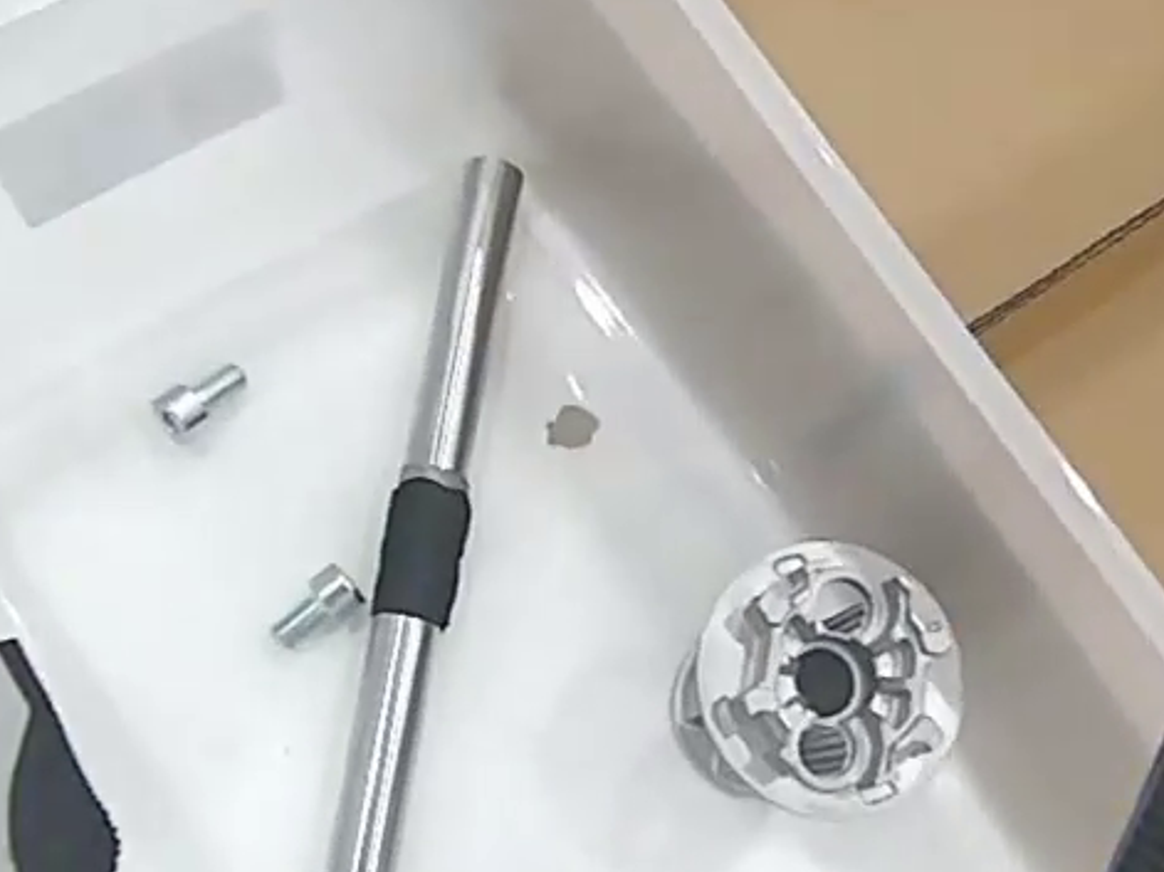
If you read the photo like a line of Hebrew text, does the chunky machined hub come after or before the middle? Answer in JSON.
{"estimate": "before"}
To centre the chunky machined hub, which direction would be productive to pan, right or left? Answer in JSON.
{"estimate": "right"}
